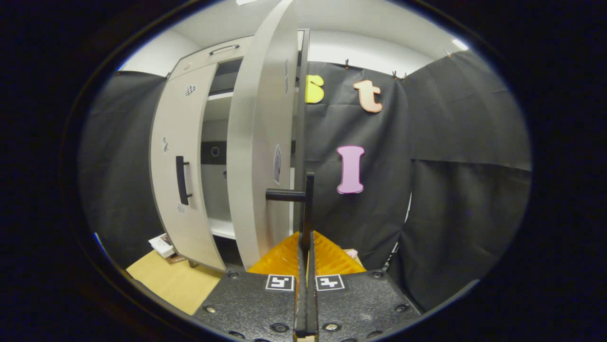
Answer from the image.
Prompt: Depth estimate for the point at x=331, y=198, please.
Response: 907 mm

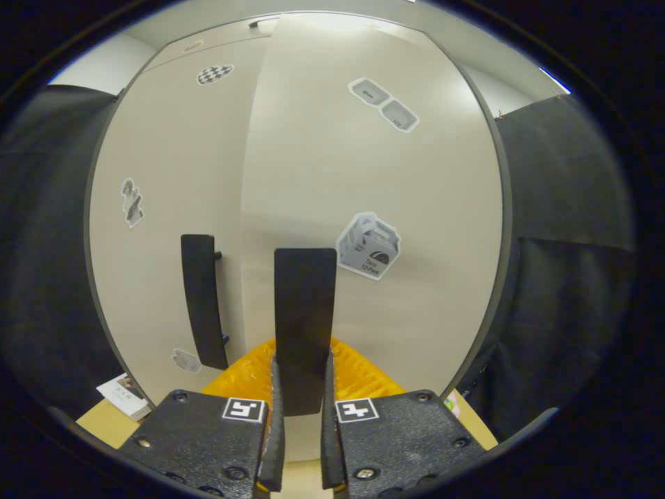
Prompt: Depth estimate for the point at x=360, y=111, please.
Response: 147 mm

